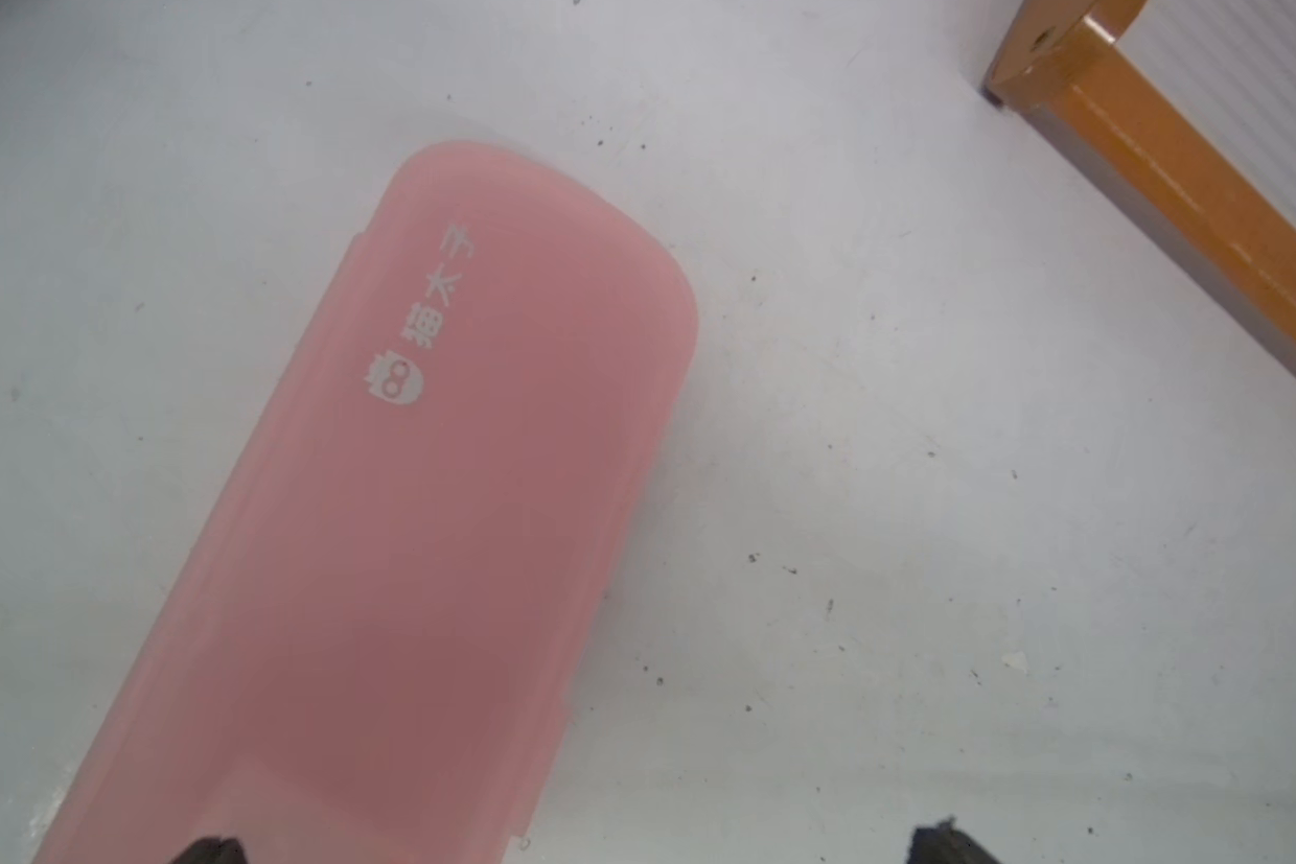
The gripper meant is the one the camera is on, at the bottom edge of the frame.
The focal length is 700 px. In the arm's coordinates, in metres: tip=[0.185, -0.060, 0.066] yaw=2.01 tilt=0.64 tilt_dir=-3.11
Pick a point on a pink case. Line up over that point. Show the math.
Pink case: pixel (338, 710)
Spot straight below the gripper: (478, 748)
Error right in the picture ≈ -0.028 m
Error up in the picture ≈ 0.009 m
Picture right, in the arm's axes = (cos(yaw), sin(yaw)) = (cos(2.01), sin(2.01)) = (-0.425, 0.905)
Picture up, in the arm's axes = (-sin(yaw), cos(yaw)) = (-0.905, -0.425)
Move = error right × picture right + error up × picture up = -0.028 × (-0.425, 0.905) + 0.009 × (-0.905, -0.425) = (0.004, -0.029) m
Target = tip + move = (0.185, -0.060) + (0.004, -0.029) = (0.189, -0.089) m
Length of the move = √(0.004² + (-0.029)²) = 0.029 m
Lined up before the move (within 0.02 m)? 0.029 ≥ 0.02, so no
